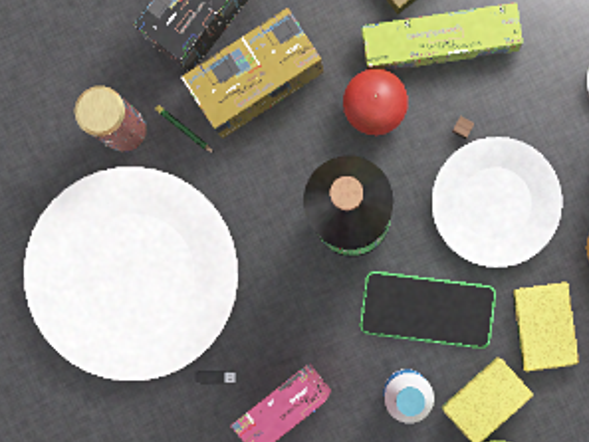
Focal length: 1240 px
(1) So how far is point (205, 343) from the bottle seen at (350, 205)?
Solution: ~0.36 m.
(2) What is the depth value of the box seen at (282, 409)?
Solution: ~1.24 m.
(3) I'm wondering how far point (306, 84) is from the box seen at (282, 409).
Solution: ~0.41 m.
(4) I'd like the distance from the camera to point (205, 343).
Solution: ~1.42 m.
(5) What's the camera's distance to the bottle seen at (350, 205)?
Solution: ~1.14 m.
